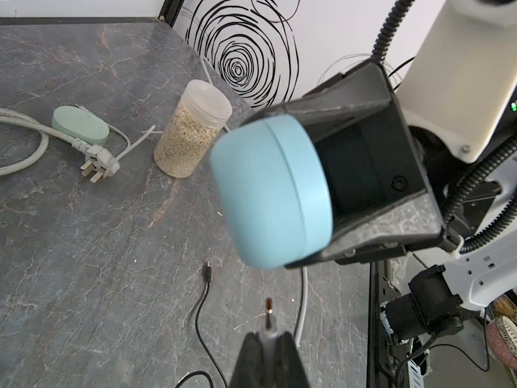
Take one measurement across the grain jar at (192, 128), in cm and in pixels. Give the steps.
Actual size ≈ 13.4 cm
Opposite edges: (167, 173), (216, 87)
Size in the image = √((216 − 167)² + (173 − 87)²) = 99 px
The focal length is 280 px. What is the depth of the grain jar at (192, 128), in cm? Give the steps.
Distance from the camera = focal length × actual size ÷ size in the image = 280 × 13.4 ÷ 99 = 37.9 cm
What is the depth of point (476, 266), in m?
0.43
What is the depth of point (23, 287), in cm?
24.1
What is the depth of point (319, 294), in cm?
46.3
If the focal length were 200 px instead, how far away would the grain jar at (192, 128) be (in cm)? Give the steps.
Distance from the camera = focal length × actual size ÷ size in the image = 200 × 13.4 ÷ 99 = 27.1 cm
